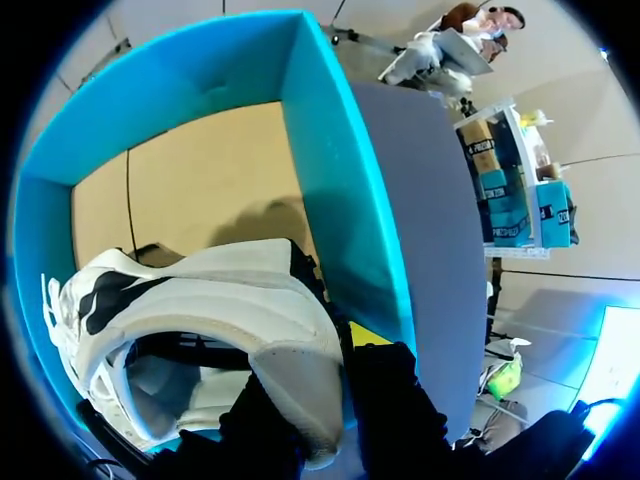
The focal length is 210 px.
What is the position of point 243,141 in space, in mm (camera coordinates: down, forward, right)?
(-116, 198, -101)

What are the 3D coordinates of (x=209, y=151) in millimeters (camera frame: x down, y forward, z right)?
(-104, 186, -137)

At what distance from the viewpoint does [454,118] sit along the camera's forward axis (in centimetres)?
140.6

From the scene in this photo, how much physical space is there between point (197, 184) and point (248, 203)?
0.06 metres

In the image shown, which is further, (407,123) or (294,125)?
(407,123)

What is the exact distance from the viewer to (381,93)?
26.3 cm

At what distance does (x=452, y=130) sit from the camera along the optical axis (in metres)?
0.31

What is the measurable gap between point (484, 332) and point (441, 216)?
29.6 centimetres

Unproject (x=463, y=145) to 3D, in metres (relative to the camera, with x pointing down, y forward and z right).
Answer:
(-0.559, 0.915, 0.718)

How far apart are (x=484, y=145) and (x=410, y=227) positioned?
3.239ft

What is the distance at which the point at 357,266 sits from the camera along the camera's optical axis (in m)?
0.14

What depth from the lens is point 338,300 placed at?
0.20 meters

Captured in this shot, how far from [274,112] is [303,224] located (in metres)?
0.14

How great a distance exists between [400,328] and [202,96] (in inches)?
10.56

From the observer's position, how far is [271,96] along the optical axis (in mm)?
194

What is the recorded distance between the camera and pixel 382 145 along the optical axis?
0.854 feet

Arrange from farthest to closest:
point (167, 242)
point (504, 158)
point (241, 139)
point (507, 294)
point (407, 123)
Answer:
point (507, 294) > point (504, 158) > point (407, 123) > point (241, 139) > point (167, 242)

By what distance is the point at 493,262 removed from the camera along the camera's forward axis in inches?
60.03

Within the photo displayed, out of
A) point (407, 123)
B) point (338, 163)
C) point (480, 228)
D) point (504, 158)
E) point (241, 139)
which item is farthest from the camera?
point (504, 158)

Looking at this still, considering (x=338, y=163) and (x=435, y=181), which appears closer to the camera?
(x=338, y=163)

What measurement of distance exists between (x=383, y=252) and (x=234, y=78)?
0.21 metres

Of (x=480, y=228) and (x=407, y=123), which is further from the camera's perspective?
(x=480, y=228)

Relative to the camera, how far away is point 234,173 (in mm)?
197
